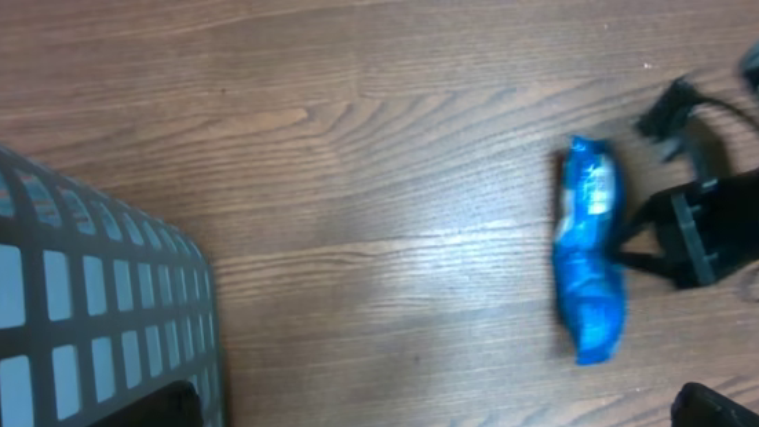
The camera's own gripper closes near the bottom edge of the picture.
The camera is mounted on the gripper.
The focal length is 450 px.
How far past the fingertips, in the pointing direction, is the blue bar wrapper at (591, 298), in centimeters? Approx. 23.8 centimeters
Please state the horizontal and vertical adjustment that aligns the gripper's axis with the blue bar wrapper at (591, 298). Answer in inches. Right 5.1 inches, down 4.8 inches
